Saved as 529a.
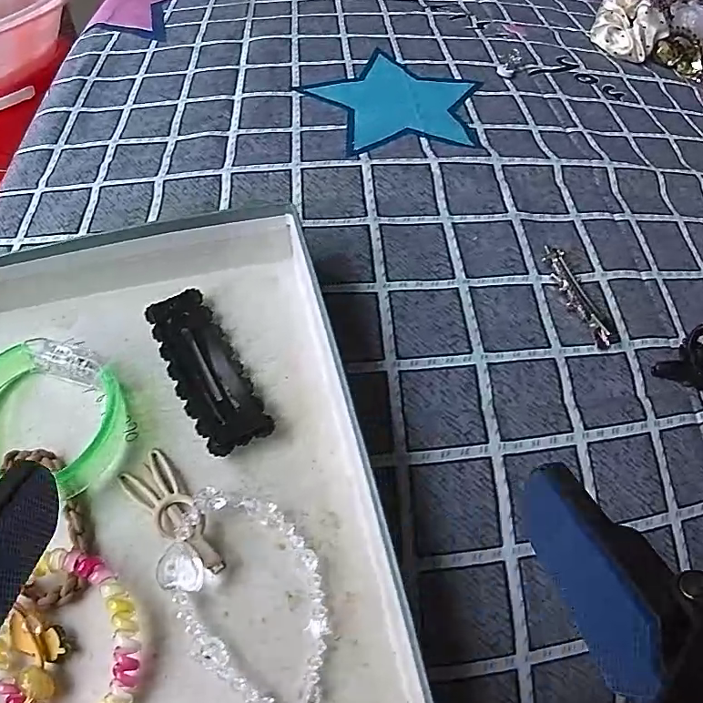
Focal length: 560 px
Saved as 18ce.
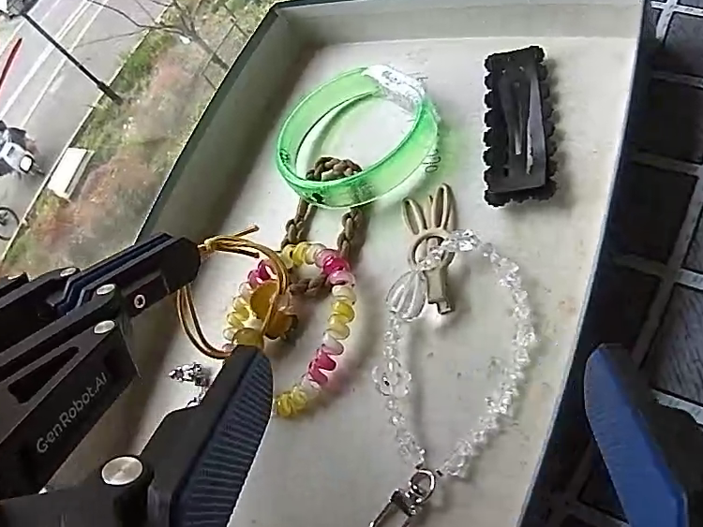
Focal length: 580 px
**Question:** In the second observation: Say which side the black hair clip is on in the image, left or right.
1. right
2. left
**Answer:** 1

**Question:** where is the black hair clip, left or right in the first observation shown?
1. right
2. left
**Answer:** 2

